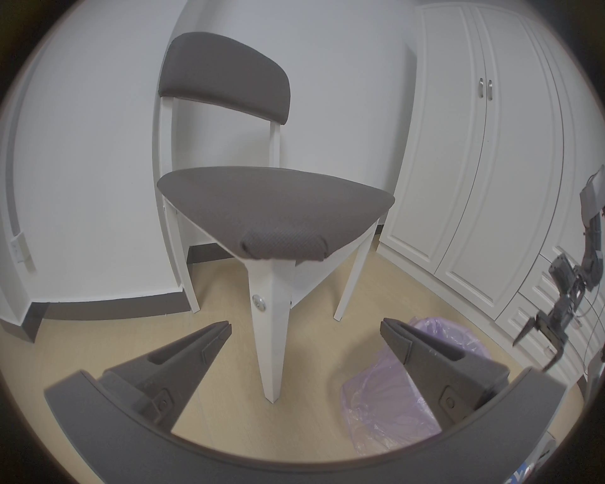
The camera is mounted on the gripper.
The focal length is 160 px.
the spot at (263, 267) depth estimate = 9.8cm
the spot at (263, 109) z-depth = 36.8cm
the spot at (319, 363) / the spot at (422, 244) distance = 75.5cm
the spot at (396, 137) vs the spot at (305, 357) closest = the spot at (305, 357)
farther-by the spot at (422, 244) vs the spot at (374, 337) = 26.3cm
true distance the spot at (374, 337) to the spot at (396, 137) = 121.9cm
spatial distance the spot at (263, 109) to the spot at (263, 267) = 48.0cm
the spot at (319, 363) z distance from camera = 38.4cm
